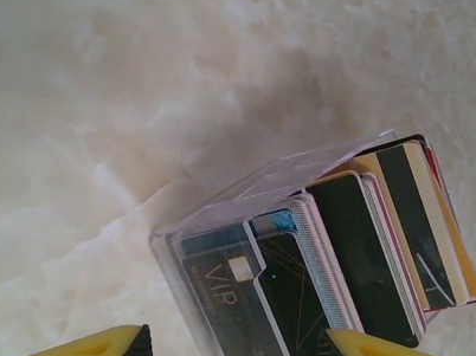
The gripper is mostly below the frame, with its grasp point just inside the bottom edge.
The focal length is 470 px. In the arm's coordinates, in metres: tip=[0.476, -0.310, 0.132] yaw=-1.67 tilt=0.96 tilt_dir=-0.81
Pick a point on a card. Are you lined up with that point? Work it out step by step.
Card: pixel (340, 200)
Going straight down, the gripper lands at: (34, 316)
Error right in the image ~ 0.104 m
Error up in the image ~ 0.049 m
Image right, in the arm's axes = (cos(yaw), sin(yaw)) = (cos(-1.67), sin(-1.67)) = (-0.099, -0.995)
Image up, in the arm's axes = (-sin(yaw), cos(yaw)) = (0.995, -0.099)
Move = error right * image right + error up * image up = 0.104 * (-0.099, -0.995) + 0.049 * (0.995, -0.099) = (0.038, -0.108) m
Goal = tip + move = (0.476, -0.310) + (0.038, -0.108) = (0.514, -0.418) m
Length of the move = sqrt(0.038**2 + (-0.108)**2) = 0.114 m
Lined up (within 0.02 m)? 0.114 >= 0.02, so no
